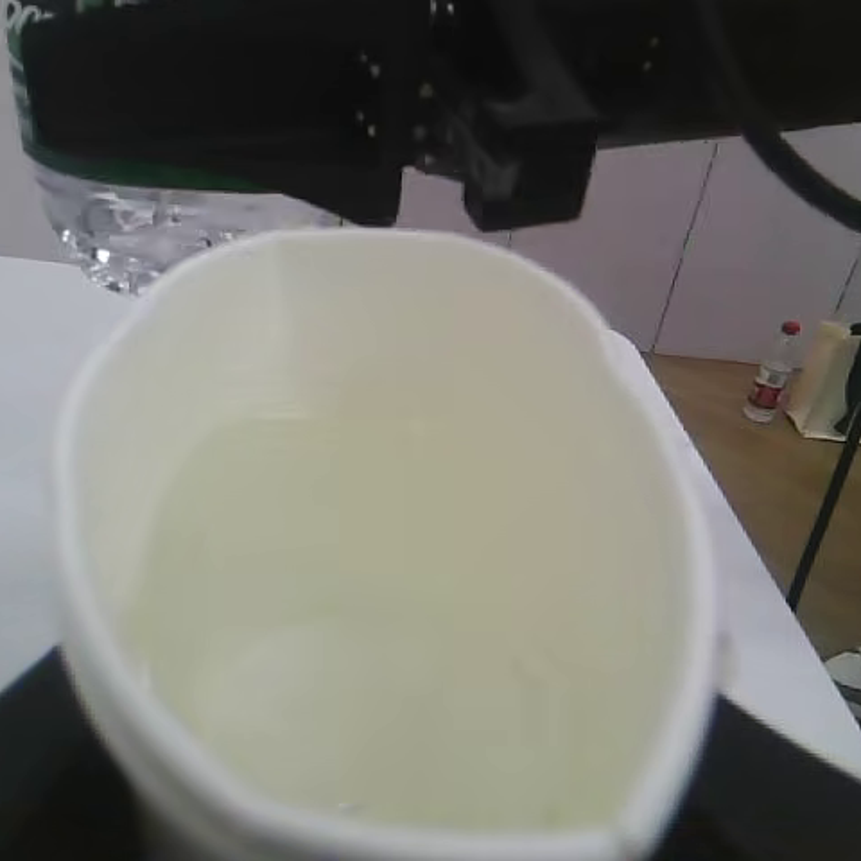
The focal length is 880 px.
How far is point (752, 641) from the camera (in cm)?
30.2
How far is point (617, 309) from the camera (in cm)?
199.9
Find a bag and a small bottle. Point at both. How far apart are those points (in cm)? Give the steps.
Bag: pixel (827, 399), depth ≈ 177.3 cm
Small bottle: pixel (763, 402), depth ≈ 186.0 cm
Difference in the image plane ≈ 8.6 cm
Depth difference = 186.0 - 177.3 = 8.7 cm
Total distance = sqrt(difference in the image plane^2 + depth difference^2) = sqrt(8.6^2 + 8.7^2) = 12.2 cm
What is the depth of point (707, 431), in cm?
177.0
